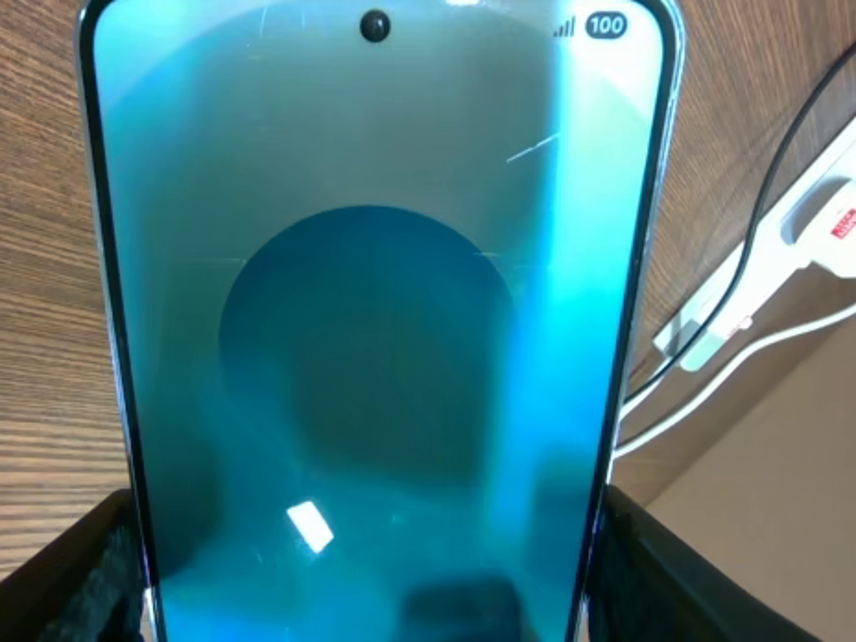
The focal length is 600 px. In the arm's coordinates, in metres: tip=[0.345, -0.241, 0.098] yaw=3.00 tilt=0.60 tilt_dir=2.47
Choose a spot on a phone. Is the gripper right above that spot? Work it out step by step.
Phone: pixel (379, 142)
Going straight down, the gripper lands at: (360, 522)
Error right in the image ≈ 0.011 m
Error up in the image ≈ 0.055 m
Image right, in the arm's axes = (cos(yaw), sin(yaw)) = (cos(3.00), sin(3.00)) = (-0.990, 0.141)
Image up, in the arm's axes = (-sin(yaw), cos(yaw)) = (-0.141, -0.990)
Move = error right · image right + error up · image up = 0.011 · (-0.990, 0.141) + 0.055 · (-0.141, -0.990) = (-0.019, -0.053) m
New position = tip + move = (0.345, -0.241) + (-0.019, -0.053) = (0.326, -0.294) m
Distance to move = √((-0.019)² + (-0.053)²) = 0.056 m
Lined up (within 0.02 m)? 0.056 ≥ 0.02, so no
